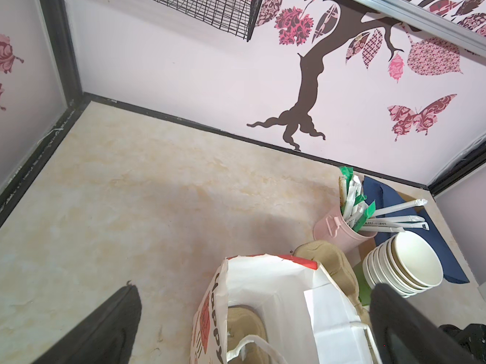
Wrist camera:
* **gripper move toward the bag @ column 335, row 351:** 82 millimetres to the right, 175 millimetres down and 74 millimetres forward
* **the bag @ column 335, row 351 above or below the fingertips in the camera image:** below
